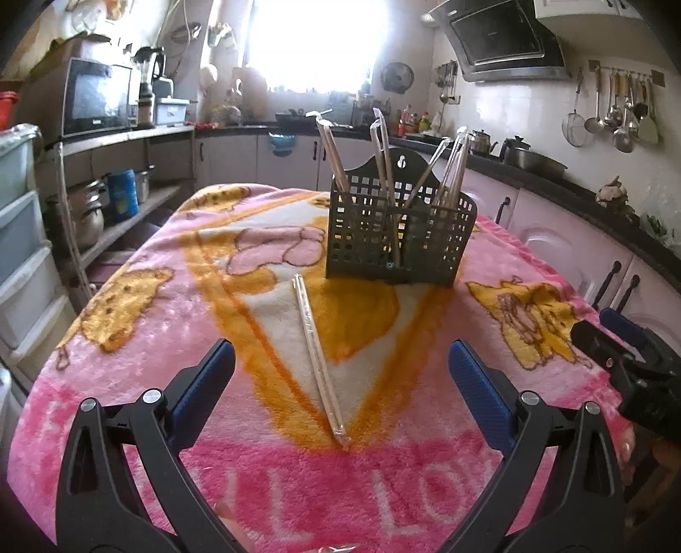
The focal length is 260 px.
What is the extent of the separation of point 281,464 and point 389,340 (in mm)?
150

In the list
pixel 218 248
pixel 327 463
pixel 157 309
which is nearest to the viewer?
pixel 327 463

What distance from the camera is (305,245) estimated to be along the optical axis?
0.39 metres

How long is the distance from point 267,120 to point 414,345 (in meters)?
2.17

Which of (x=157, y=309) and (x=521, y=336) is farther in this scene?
(x=521, y=336)

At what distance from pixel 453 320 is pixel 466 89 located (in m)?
1.94

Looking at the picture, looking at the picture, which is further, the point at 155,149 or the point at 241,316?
the point at 155,149

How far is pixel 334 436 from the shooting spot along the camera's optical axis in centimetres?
15.2

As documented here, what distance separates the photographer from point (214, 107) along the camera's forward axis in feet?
5.25

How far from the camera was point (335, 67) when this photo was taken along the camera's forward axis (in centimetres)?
176.8

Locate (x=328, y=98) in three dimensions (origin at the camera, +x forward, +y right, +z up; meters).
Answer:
(1.845, -0.093, 1.440)

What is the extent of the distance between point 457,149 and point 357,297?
24.6 centimetres

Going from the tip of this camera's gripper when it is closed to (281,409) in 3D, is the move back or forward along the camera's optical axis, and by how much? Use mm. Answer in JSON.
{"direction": "forward", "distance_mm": 37}

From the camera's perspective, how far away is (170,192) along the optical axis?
1.15 metres

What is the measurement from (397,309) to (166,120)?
4.992 feet

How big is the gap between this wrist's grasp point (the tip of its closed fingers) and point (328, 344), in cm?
10.4

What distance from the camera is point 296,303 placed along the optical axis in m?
0.27

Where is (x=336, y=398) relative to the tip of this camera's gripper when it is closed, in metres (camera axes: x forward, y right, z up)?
(0.051, -0.002, -0.061)

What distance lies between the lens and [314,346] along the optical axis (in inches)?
8.82

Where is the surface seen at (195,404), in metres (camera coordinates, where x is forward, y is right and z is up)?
(0.069, -0.048, -0.044)

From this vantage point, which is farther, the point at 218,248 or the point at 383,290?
the point at 218,248

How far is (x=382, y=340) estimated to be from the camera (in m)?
0.24

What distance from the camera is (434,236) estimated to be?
0.30m

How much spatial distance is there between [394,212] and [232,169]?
1571 millimetres

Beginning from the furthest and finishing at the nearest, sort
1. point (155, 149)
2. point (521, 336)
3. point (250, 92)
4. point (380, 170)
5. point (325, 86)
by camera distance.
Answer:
point (325, 86)
point (250, 92)
point (155, 149)
point (380, 170)
point (521, 336)

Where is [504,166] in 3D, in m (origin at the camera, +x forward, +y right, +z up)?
(0.605, 0.475, 0.304)

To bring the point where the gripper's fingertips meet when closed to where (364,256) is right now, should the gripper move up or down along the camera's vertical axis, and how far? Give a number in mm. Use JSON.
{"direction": "up", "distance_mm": 53}
